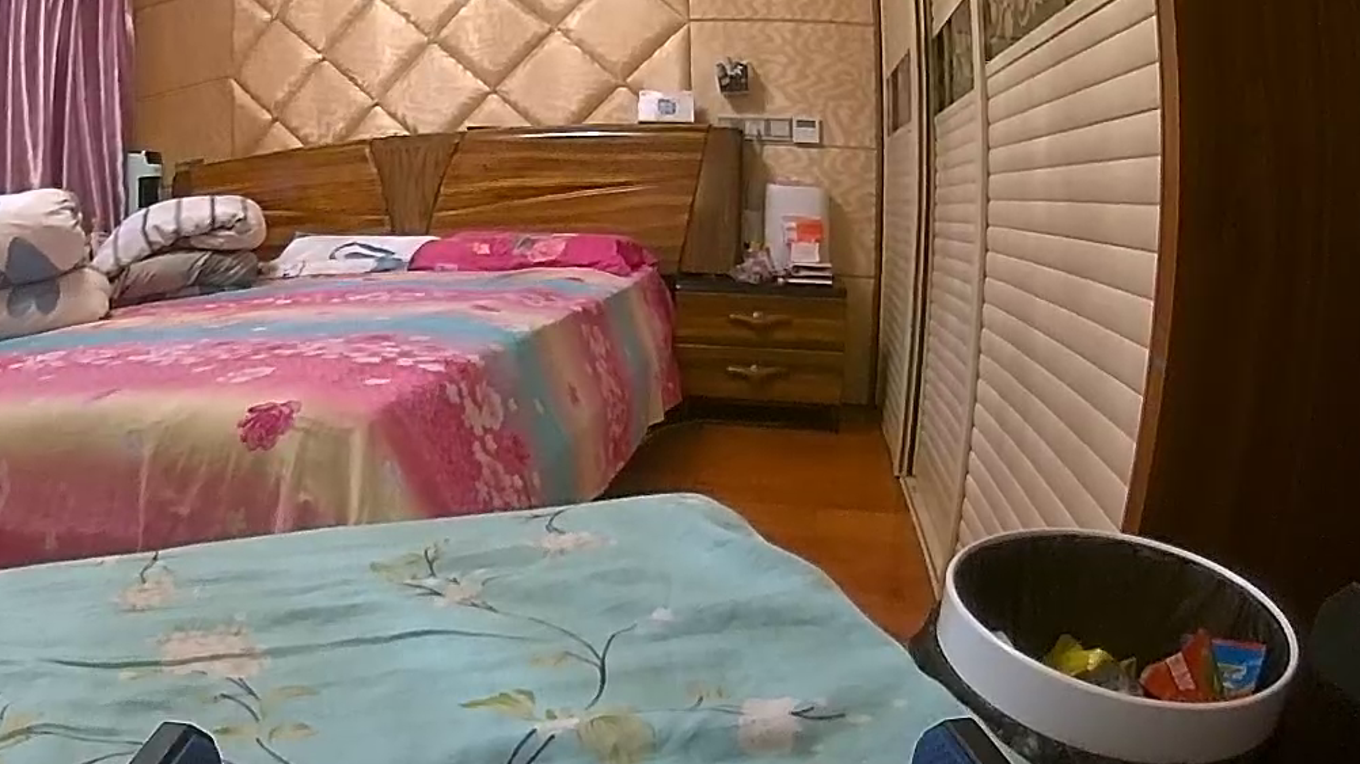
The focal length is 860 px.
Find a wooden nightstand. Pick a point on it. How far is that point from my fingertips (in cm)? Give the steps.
Where the fingertips would meet: at (565, 716), depth ≈ 13.1 cm
Wooden nightstand: at (747, 345), depth ≈ 228.8 cm
Forward = object depth - fingertip depth = 228.8 - 13.1 = 215.7 cm
Right of the fingertips ≈ 49.4 cm
Down from the fingertips ≈ -43.9 cm
Distance = √(forward² + right² + down²) = √(215.7² + 49.4² + (-43.9)²) = 225.6 cm
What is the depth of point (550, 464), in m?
1.185
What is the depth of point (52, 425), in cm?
92.8
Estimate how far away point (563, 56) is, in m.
2.607
